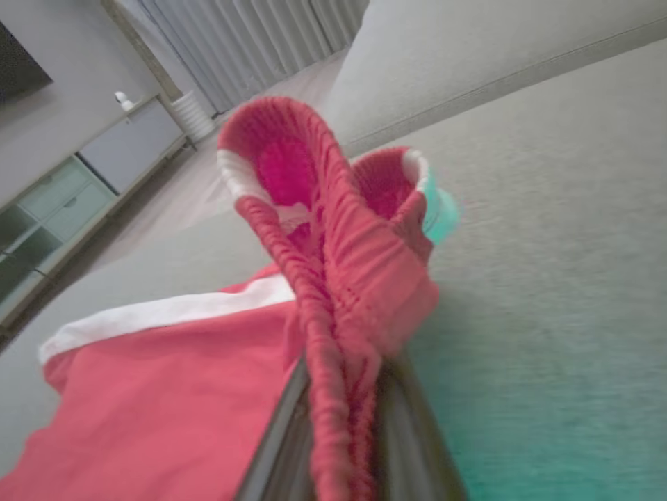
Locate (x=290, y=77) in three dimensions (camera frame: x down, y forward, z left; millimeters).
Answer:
(-1650, 3424, 405)

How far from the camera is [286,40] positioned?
3345mm

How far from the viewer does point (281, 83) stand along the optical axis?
3.408m

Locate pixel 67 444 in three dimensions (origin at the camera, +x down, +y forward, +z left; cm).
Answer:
(10.4, 17.8, 14.3)

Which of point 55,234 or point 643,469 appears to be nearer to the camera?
point 643,469

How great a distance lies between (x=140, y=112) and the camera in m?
2.535

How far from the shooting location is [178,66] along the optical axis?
3.552 meters

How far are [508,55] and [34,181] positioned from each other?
7.374ft

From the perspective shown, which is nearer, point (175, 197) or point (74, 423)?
point (74, 423)

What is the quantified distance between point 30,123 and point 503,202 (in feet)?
9.474

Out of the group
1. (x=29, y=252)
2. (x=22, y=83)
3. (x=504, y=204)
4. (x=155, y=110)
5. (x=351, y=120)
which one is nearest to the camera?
(x=504, y=204)

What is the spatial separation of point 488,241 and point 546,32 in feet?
1.310

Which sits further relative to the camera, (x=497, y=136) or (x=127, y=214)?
(x=127, y=214)

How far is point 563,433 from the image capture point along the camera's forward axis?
0.304ft

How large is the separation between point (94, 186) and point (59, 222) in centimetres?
32.1

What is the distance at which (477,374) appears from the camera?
11.6cm

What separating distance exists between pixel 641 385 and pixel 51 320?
0.552 m

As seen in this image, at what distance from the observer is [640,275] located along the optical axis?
114mm

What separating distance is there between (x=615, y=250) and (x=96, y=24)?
3.680 meters

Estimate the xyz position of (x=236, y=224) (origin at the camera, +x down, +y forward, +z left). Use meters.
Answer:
(-0.025, 0.340, 0.094)

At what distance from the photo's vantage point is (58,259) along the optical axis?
6.007 feet

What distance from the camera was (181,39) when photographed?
348.4 centimetres

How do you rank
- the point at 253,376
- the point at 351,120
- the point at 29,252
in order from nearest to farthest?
1. the point at 253,376
2. the point at 351,120
3. the point at 29,252
